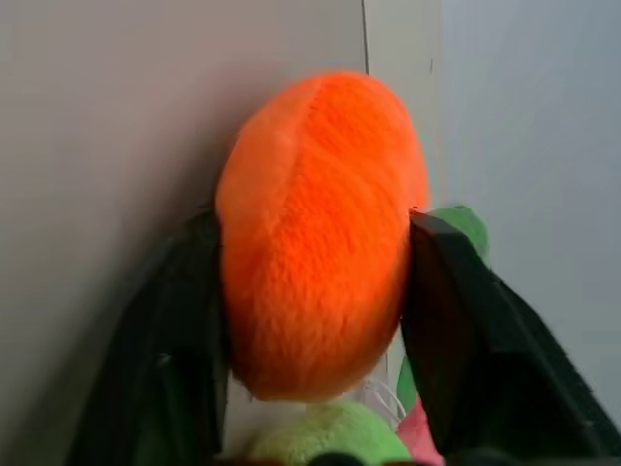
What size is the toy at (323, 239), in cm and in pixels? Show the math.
True span ≈ 6.2 cm
Endpoints: (313, 76), (334, 395)
Apparent span = √((334 - 313)² + (395 - 76)²) = 320 px
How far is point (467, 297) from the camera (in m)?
0.067
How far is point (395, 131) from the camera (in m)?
0.092
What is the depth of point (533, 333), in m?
0.065
